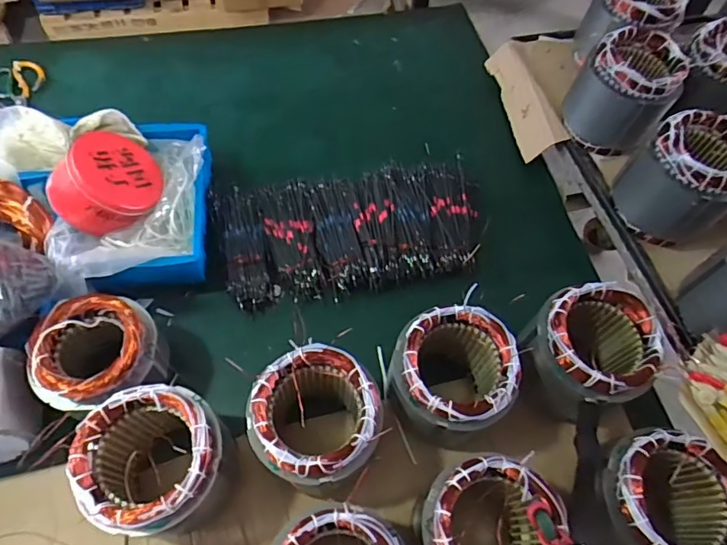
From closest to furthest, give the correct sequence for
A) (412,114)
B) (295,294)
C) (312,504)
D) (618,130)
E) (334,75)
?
(312,504) < (295,294) < (618,130) < (412,114) < (334,75)

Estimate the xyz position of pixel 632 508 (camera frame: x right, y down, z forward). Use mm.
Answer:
(284, 250, 533)

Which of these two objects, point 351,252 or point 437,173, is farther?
point 437,173

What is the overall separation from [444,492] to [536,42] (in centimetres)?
99.1

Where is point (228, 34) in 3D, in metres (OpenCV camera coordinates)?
(-0.316, -0.556, 1.179)

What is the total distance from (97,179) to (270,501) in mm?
503

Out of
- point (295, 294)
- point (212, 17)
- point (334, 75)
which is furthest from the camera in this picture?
point (212, 17)

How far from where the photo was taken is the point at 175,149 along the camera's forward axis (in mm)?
801

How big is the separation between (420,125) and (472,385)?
517 millimetres

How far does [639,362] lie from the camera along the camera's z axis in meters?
0.631

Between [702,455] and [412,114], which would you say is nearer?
[702,455]

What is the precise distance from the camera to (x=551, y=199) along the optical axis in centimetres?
94.3

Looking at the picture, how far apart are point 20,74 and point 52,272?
0.589 m

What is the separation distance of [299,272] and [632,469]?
51.8 cm

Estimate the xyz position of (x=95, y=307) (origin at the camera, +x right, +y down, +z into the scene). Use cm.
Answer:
(-34.6, 4.5, 65.3)

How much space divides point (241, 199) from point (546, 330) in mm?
532

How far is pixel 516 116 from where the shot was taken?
39.55 inches

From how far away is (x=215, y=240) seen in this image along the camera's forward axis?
2.671 feet

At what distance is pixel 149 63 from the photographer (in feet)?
3.582

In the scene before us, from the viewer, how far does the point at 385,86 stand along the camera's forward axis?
1.083 metres

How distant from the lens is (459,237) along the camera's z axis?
0.854m

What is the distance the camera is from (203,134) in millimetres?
848

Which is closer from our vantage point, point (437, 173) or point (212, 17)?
point (437, 173)
